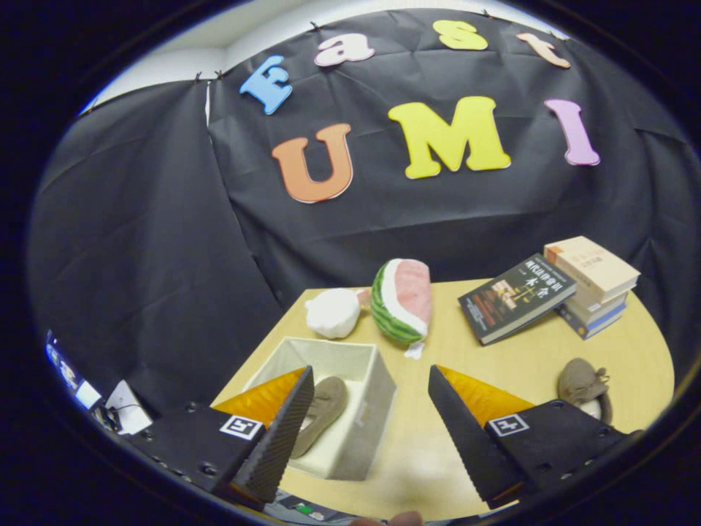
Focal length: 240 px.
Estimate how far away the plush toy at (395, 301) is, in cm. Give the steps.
True size ≈ 14.3 cm
Endpoints: (370, 301), (431, 301)
Apparent size = 431 - 370 = 61 px
Depth = focal length · true size / apparent size = 240 · 14.3 / 61 = 56.3 cm
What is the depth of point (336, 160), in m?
0.730
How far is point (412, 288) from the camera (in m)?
0.550
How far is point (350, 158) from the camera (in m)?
0.716
